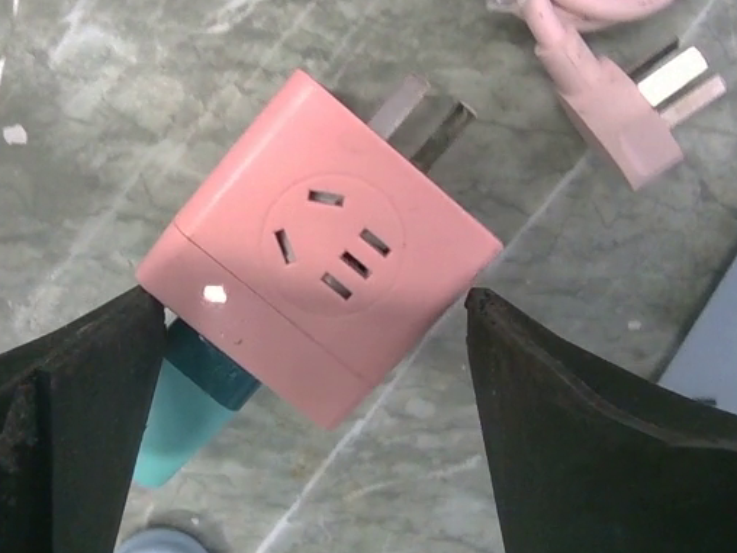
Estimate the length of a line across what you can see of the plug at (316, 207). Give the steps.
Physical span ≈ 5.6 cm
Edges: (238, 141), (441, 312)
Apparent span = √((441 - 238)² + (312 - 141)²) = 265 px
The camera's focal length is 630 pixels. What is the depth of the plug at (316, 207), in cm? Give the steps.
Distance from the camera = focal length · physical span / apparent span = 630 · 5.6 / 265 = 13.3 cm
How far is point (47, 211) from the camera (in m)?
0.193
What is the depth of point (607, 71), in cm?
16.1
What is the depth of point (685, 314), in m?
0.202
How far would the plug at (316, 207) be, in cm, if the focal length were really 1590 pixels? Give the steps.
Distance from the camera = focal length · physical span / apparent span = 1590 · 5.6 / 265 = 33.6 cm
